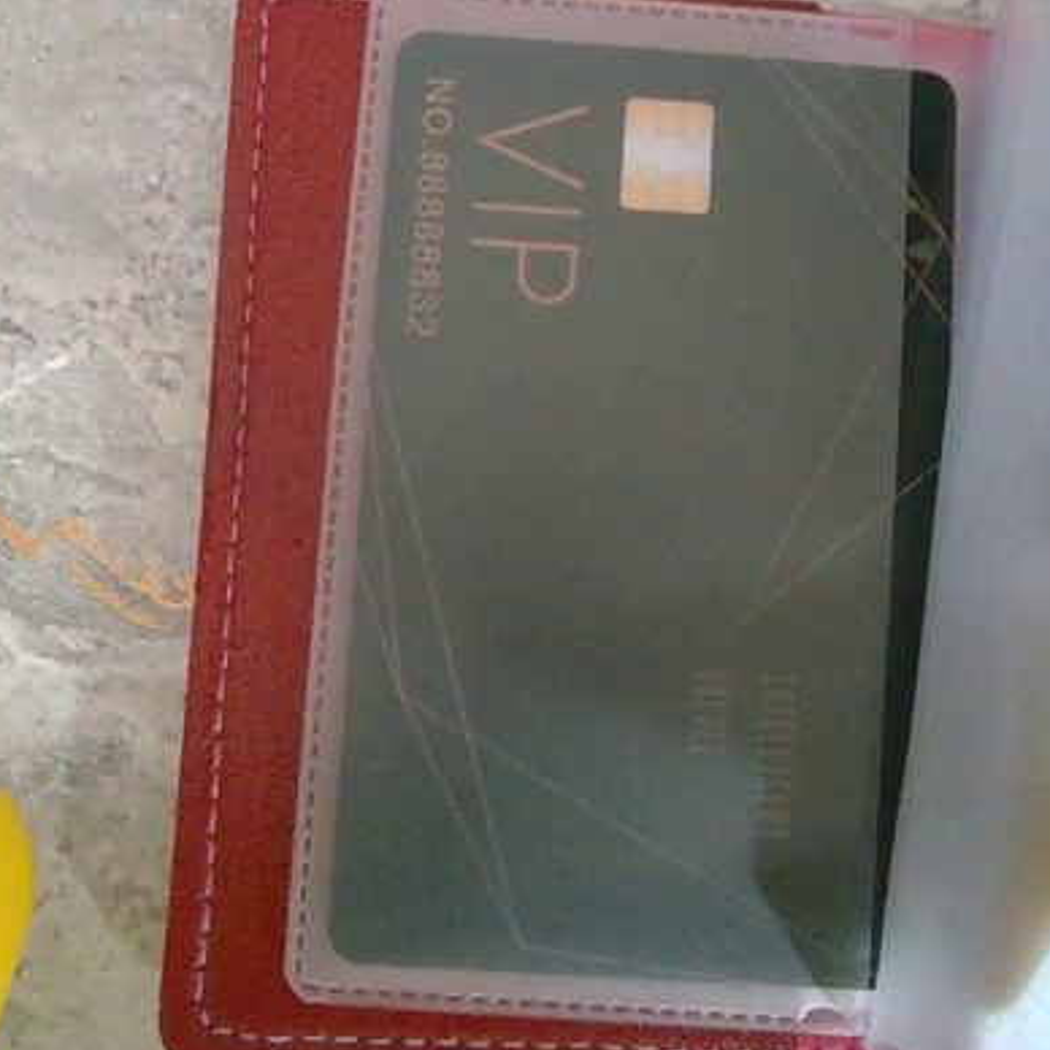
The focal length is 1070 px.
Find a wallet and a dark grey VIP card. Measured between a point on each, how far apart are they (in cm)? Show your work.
Wallet: pixel (599, 274), depth ≈ 10.3 cm
Dark grey VIP card: pixel (667, 288), depth ≈ 10.3 cm
Difference across the image ≈ 0.7 cm
Depth difference = 10.3 - 10.3 = 0.0 cm
Distance = √(difference across the image² + depth difference²) = √(0.7² + 0.0²) = 0.7 cm
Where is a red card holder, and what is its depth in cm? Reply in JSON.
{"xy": [239, 1018], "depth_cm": 9.8}
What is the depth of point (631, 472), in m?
0.101
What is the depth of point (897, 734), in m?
0.097
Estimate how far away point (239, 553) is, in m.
0.103
